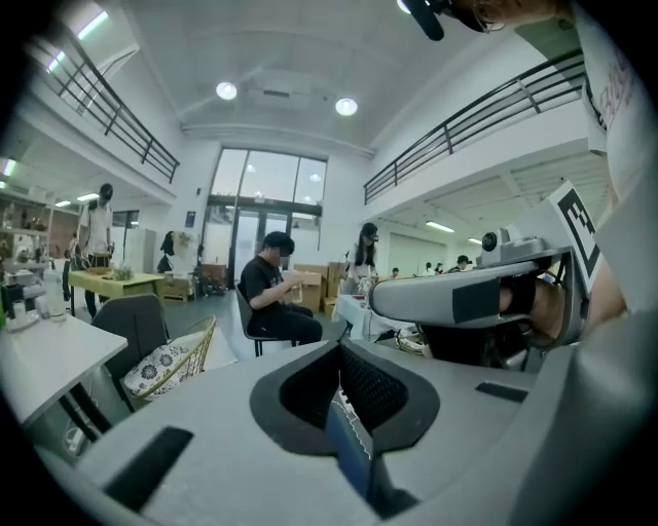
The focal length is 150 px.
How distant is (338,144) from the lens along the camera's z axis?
401.4cm

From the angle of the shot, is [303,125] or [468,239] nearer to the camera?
[303,125]

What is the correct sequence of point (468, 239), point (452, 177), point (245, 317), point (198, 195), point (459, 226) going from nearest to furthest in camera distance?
1. point (245, 317)
2. point (452, 177)
3. point (198, 195)
4. point (459, 226)
5. point (468, 239)

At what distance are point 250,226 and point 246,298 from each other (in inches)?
143.09

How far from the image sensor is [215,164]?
3418 millimetres

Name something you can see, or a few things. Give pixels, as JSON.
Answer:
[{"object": "blue padding", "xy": [354, 452]}]

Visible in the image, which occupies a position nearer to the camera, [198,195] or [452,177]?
[452,177]

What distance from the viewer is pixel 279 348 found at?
5.100 ft

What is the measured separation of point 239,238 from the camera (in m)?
3.898

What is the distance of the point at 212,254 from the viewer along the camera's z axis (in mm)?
3624

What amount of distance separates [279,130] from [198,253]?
392.0 centimetres

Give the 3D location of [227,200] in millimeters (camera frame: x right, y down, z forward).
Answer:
(-2981, -1737, 3696)

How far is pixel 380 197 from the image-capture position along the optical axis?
3.497 metres

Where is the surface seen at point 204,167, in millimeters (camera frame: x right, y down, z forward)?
(-3611, -2637, 3172)

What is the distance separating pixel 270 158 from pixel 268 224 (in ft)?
6.814

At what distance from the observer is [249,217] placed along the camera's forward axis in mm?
3959

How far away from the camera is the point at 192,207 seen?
10.353ft

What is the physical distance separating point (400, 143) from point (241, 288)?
171.33 inches
